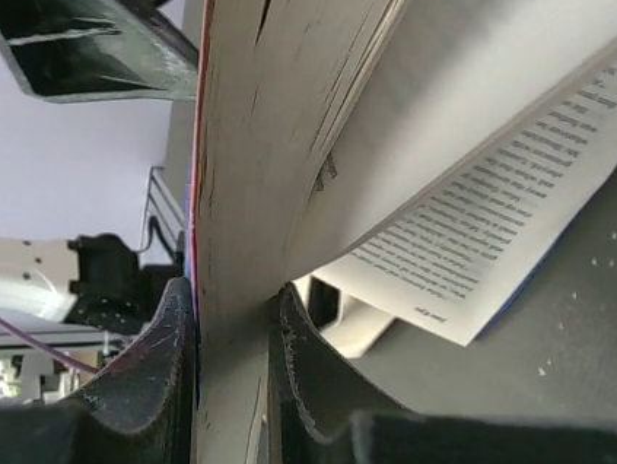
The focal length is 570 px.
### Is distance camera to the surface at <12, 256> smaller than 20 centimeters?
Nope

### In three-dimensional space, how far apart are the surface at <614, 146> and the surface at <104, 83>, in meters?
Estimated: 0.182 meters.

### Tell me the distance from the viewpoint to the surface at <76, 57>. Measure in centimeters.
18.7 centimeters, roughly.

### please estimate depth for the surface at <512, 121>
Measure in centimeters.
Roughly 20.3 centimeters.

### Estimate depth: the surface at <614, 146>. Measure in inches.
The surface at <614, 146> sits about 8.4 inches away.

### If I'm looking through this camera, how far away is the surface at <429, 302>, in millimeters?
Depth: 265 millimeters.

